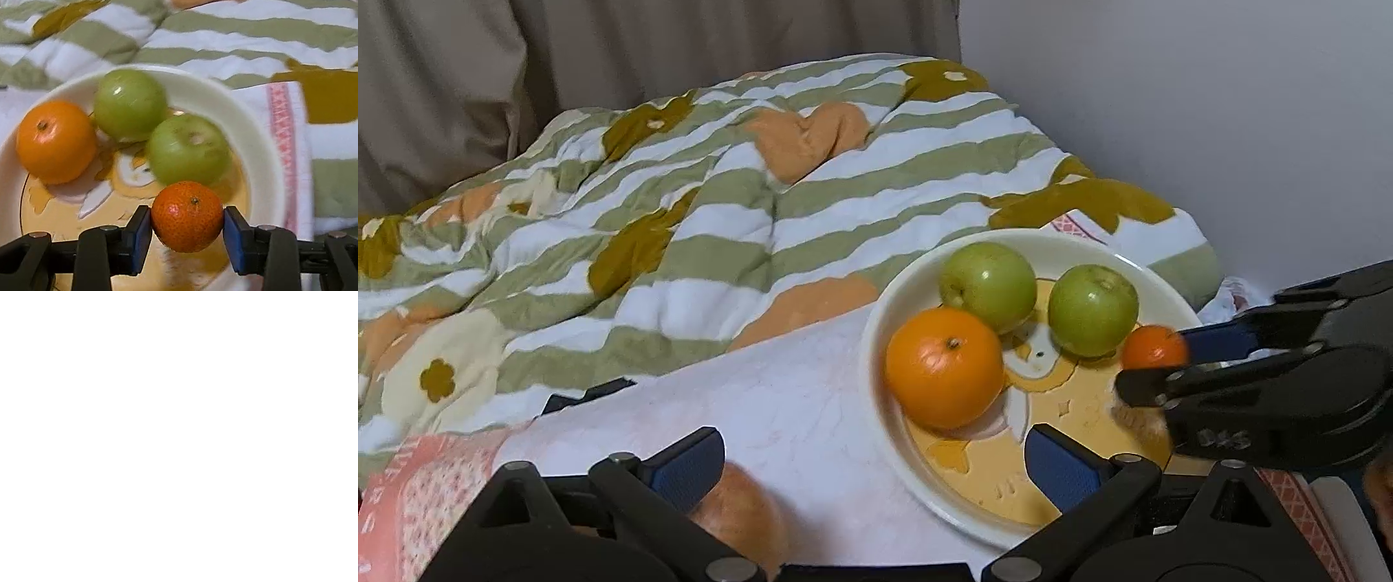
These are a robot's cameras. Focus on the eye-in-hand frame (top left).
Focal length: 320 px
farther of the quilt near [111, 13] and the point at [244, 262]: The quilt near [111, 13]
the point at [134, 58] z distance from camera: 23.8 in
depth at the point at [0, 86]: 20.4 in
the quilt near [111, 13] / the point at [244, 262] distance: 24.2 in
